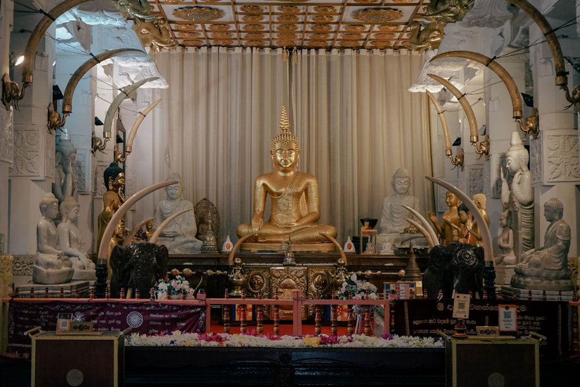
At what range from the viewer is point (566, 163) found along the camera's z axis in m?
7.45

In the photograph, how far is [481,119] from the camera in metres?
11.2

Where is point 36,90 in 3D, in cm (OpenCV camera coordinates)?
(-270, -109, 764)

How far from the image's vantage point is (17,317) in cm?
555

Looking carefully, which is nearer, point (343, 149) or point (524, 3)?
point (524, 3)

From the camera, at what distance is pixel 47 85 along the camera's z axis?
307 inches

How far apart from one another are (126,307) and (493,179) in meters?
5.42

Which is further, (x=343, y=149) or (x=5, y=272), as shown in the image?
(x=343, y=149)

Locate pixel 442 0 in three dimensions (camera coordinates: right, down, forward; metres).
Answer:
(1.58, -2.00, 7.48)

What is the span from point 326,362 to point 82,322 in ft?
5.55

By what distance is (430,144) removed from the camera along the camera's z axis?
11.8 meters

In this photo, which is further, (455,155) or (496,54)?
(455,155)

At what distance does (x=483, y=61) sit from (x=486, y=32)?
3.27 ft

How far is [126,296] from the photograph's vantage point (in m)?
6.56

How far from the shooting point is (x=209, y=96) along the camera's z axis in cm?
1176

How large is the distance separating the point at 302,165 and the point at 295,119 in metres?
0.75

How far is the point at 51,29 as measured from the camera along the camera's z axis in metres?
8.05

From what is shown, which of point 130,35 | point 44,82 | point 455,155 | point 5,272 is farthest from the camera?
point 455,155

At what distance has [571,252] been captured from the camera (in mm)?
7355

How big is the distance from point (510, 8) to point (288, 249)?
364 centimetres

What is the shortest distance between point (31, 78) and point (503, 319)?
15.3ft

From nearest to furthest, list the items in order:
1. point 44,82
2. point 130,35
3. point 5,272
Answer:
point 5,272 < point 44,82 < point 130,35

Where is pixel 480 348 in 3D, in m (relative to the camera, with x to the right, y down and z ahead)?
(1.24, 1.01, 4.68)
